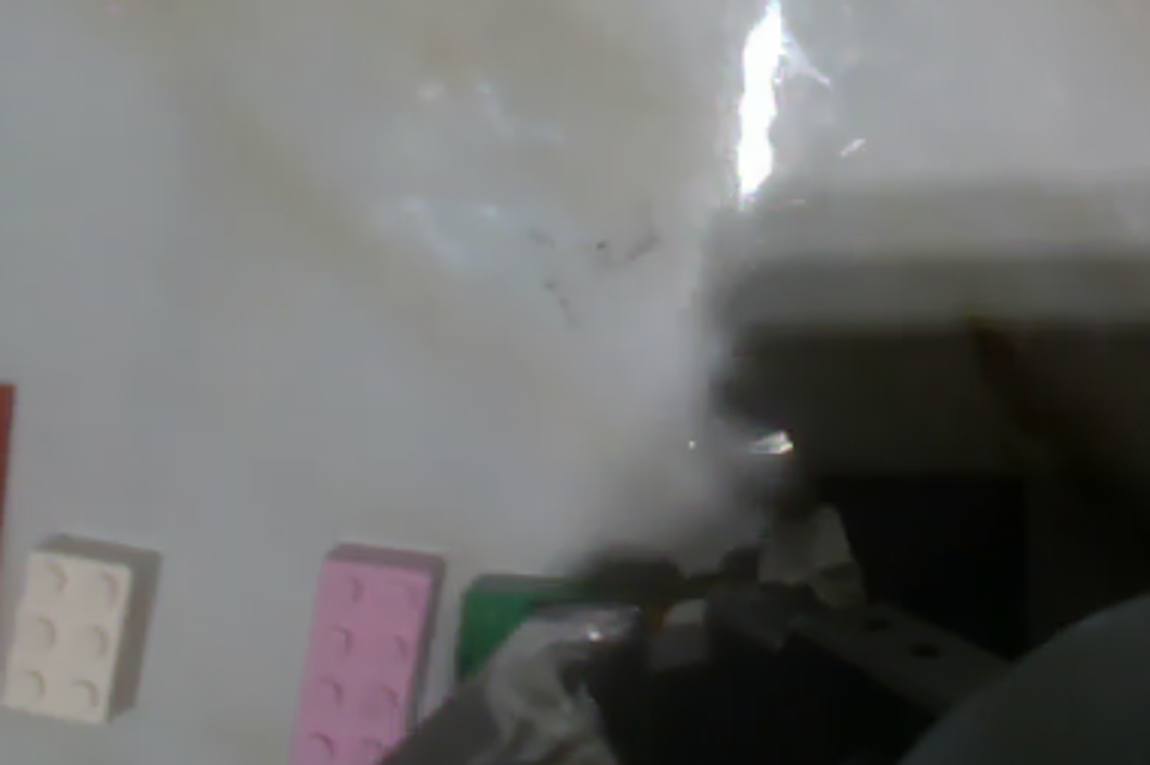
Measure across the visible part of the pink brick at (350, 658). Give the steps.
Actual size ≈ 1.6 cm
Edge pixels: (311, 651), (418, 672)
Size in the image = sqrt((418 - 311)^2 + (672 - 651)^2) = 109 px
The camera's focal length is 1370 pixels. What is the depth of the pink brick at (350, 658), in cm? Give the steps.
Depth = focal length * actual size / size in the image = 1370 * 1.6 / 109 = 20.1 cm
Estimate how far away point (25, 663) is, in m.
0.201
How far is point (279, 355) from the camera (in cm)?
20.9
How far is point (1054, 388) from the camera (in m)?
0.210
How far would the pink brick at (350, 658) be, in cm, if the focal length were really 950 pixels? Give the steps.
Depth = focal length * actual size / size in the image = 950 * 1.6 / 109 = 13.9 cm
